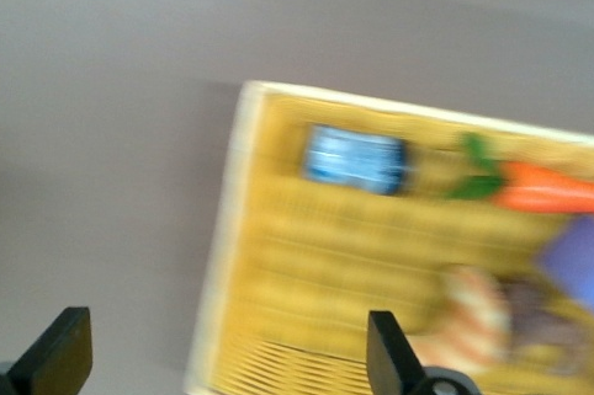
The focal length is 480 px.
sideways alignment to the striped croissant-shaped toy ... right: 188 mm
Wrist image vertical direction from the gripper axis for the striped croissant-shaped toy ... down
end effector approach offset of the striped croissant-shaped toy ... 229 mm
